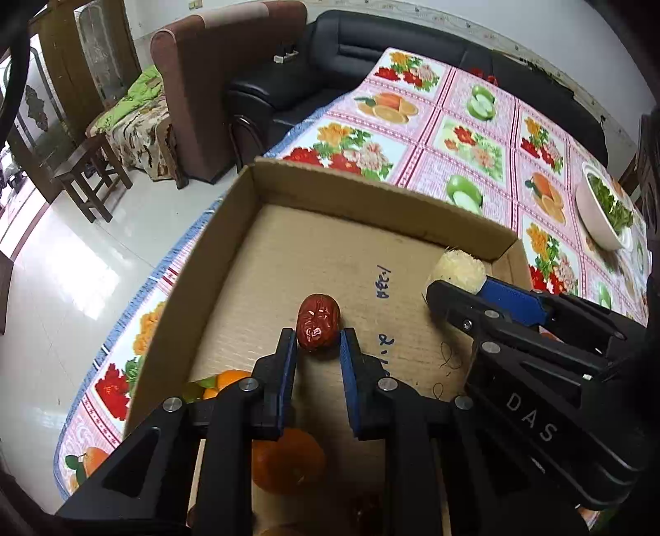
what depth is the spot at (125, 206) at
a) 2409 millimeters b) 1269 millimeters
b)
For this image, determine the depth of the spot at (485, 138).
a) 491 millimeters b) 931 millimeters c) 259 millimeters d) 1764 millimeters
c)
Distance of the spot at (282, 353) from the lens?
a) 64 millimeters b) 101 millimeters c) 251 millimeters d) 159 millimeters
b)
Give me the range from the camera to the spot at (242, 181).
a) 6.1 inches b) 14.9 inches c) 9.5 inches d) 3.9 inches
a)
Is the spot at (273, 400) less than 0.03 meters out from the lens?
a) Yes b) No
b)
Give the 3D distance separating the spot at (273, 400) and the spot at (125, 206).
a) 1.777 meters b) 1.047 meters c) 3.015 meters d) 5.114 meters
a)
